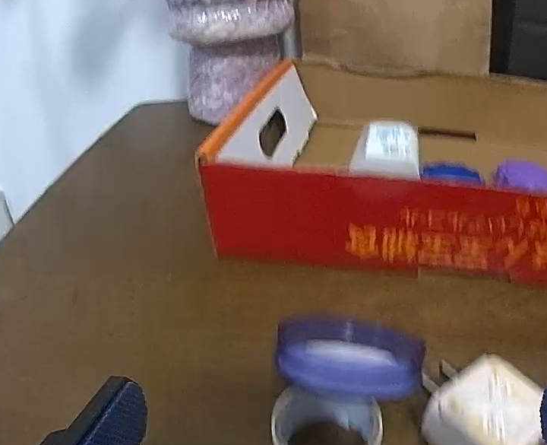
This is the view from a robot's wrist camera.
- In this picture, how far from the camera is the spot at pixel (530,205)? [m] No need to be exact.
- 0.22 meters
- What distance is the spot at pixel (109,319) from the camera at? [m] No need to be exact.
- 0.26 meters
- From the camera, how far is the spot at pixel (345,341)? [m] No need to be exact.
- 0.19 meters
